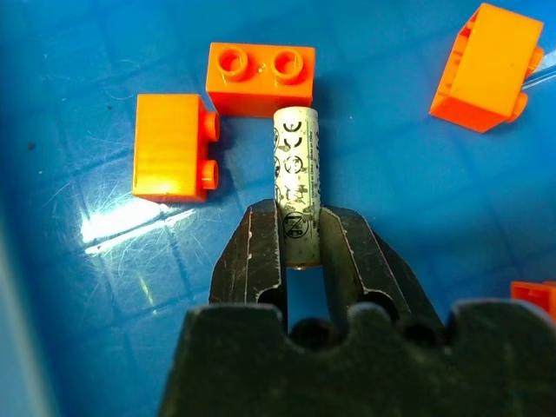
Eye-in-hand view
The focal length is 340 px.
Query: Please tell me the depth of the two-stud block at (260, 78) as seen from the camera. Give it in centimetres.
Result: about 9.7cm
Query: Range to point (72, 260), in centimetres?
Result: about 11.1cm
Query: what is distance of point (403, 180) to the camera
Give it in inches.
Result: about 4.3in
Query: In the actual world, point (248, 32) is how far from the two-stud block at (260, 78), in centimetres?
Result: about 3.5cm
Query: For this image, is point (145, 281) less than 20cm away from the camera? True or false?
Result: true
